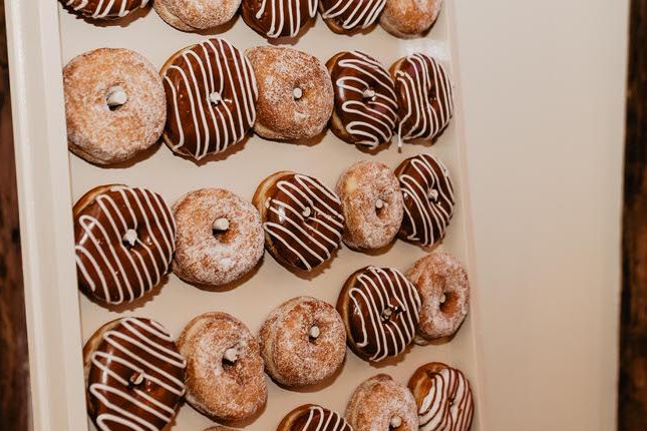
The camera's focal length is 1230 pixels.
Prompt: Compute the depth of the cinnamon sugar donut at <112, 105> in camera coordinates.
Options: 62.9 centimetres | 89.0 centimetres
Response: 89.0 centimetres

Prompt: Compute the depth of the glazed donut top at <209, 97> in camera coordinates.
Options: 93.0 centimetres | 47.0 centimetres
Response: 93.0 centimetres

Prompt: Compute the depth of the donut at <132, 384> in camera coordinates.
Options: 87.7 centimetres | 44.5 centimetres
Response: 87.7 centimetres

Prompt: Compute the depth of the surface at <265, 155> in camera coordinates.
Options: 99.3 centimetres | 163.4 centimetres | 441.9 centimetres | 268.7 centimetres
Response: 99.3 centimetres

Prompt: Compute the depth of the surface at <191, 185> in camera coordinates.
Options: 94.5 centimetres | 185.1 centimetres
Response: 94.5 centimetres

Prompt: Compute the depth of the surface at <250, 365> in camera coordinates.
Options: 378.2 centimetres | 187.8 centimetres | 93.3 centimetres | 46.3 centimetres
Response: 93.3 centimetres

